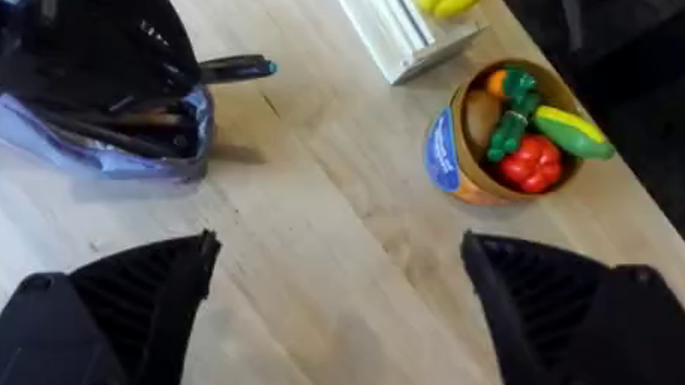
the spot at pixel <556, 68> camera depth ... 170 centimetres
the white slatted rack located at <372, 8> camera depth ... 59 centimetres
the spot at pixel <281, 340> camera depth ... 51 centimetres
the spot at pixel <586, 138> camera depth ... 50 centimetres
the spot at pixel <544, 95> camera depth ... 55 centimetres
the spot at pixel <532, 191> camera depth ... 51 centimetres
